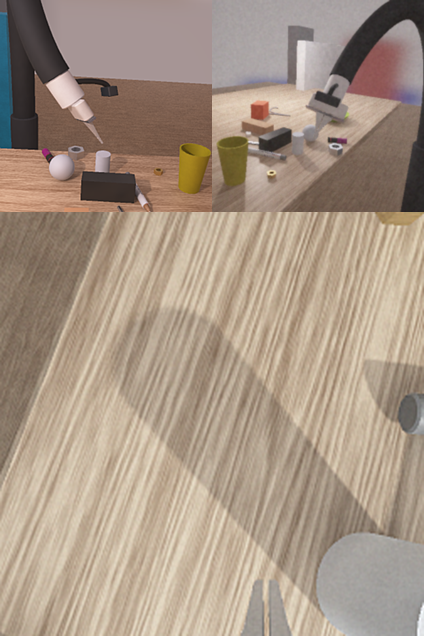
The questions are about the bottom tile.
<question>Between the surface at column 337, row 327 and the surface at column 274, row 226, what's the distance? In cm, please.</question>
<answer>4.1</answer>
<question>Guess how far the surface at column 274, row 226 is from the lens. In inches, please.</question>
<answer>7.1</answer>
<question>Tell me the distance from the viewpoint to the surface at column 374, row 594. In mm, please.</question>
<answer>137</answer>
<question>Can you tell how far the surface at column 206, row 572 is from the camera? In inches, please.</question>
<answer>6.6</answer>
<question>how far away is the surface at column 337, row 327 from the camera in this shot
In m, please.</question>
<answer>0.183</answer>
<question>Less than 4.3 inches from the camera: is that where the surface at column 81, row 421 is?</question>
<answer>No</answer>
